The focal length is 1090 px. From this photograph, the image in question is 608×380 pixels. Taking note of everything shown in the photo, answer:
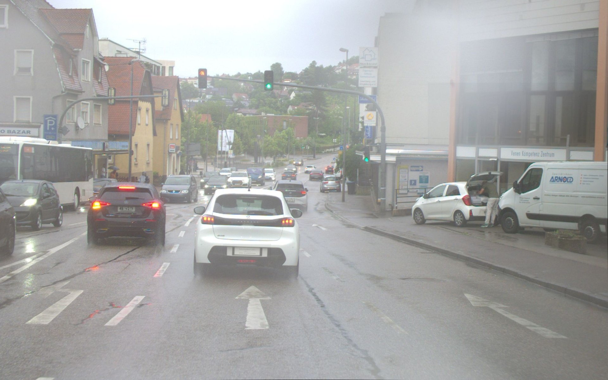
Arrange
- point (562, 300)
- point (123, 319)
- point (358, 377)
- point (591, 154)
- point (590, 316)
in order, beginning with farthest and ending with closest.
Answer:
1. point (591, 154)
2. point (562, 300)
3. point (590, 316)
4. point (123, 319)
5. point (358, 377)

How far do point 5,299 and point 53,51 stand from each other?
55555 millimetres

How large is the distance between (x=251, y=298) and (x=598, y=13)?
23.6m

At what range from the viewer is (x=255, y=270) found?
53.3 ft

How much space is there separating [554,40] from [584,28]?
1.64m

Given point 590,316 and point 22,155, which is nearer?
point 590,316

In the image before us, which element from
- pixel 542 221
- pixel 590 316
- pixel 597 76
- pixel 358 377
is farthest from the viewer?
pixel 597 76

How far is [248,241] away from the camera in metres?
16.4

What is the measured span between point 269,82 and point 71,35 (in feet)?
72.3

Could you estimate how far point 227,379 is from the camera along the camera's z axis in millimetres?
8448

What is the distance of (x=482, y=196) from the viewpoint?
36.0 m

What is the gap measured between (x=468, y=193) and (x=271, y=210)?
2024 centimetres

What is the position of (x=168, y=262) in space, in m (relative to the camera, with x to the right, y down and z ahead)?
(-2.45, 1.39, 19.88)

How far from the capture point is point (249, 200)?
654 inches

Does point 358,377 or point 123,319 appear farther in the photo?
point 123,319

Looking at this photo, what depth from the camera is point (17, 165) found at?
4050 cm

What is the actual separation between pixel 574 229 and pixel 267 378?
79.0 ft

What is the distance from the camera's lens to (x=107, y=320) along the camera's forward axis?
11.7 meters

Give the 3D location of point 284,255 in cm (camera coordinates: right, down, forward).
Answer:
(-26, 104, 1637)

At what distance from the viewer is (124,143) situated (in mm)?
74541

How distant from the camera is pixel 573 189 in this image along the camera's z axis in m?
31.2

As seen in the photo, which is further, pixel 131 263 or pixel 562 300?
pixel 131 263

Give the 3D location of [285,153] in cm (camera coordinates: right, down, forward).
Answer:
(-25, -49, 1652)
